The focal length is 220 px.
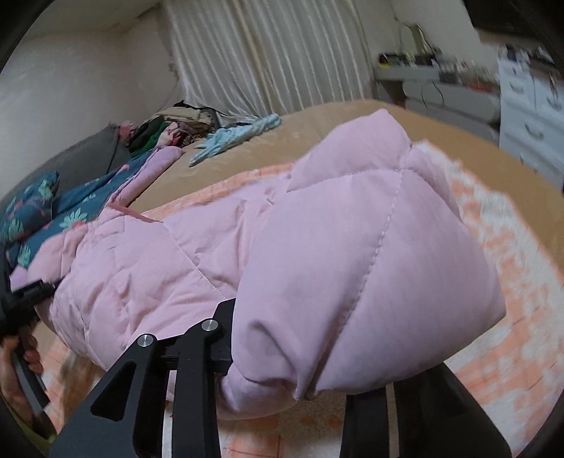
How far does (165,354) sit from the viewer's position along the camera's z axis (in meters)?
0.065

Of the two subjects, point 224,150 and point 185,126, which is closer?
point 224,150

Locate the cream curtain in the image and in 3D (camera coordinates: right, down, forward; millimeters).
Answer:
(268, 56), at (-138, -1972, 1851)

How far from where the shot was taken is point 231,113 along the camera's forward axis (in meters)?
2.272

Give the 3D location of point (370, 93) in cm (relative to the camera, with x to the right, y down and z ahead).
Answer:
(108.6, -166.2, 206.0)

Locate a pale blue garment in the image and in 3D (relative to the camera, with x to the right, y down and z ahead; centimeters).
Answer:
(233, 137), at (-22.5, -44.3, 94.0)

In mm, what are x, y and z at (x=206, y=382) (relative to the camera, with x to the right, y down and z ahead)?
(-22, 45, 51)

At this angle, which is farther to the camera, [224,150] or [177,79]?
[177,79]

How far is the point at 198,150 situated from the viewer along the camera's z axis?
49.14 inches

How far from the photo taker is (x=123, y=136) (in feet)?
5.048

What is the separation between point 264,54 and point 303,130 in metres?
1.901

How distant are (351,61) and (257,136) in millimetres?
1951

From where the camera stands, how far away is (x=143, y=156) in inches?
44.31

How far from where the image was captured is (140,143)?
1.594 meters

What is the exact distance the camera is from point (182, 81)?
1920 mm

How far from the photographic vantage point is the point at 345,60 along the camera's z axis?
1.823 metres

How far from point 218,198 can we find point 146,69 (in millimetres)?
2971

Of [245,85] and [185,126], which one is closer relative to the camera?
[185,126]

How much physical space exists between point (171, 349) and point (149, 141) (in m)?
2.100
